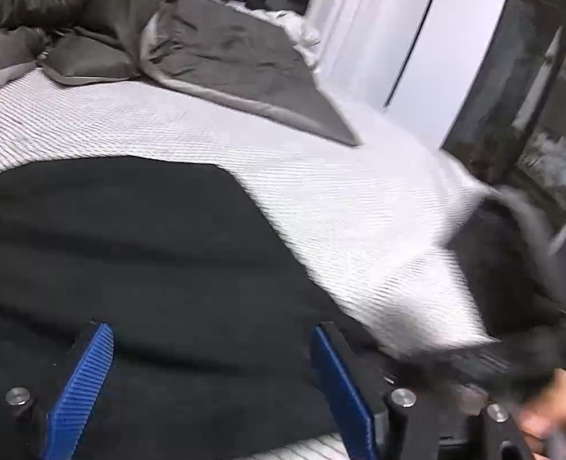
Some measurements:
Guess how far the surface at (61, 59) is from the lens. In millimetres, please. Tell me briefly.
Looks like 520 millimetres.
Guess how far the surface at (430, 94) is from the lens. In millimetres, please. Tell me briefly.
Looks like 1994 millimetres.
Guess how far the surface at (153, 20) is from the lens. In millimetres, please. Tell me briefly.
Looks like 606 millimetres.
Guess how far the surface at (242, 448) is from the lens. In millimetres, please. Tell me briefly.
Looks like 198 millimetres.
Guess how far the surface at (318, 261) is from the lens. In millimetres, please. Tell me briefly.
Looks like 419 millimetres.
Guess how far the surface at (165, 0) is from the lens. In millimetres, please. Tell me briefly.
Looks like 612 millimetres.
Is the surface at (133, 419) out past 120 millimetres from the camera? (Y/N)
Y
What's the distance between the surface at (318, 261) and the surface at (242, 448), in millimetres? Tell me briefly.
Roughly 253 millimetres.
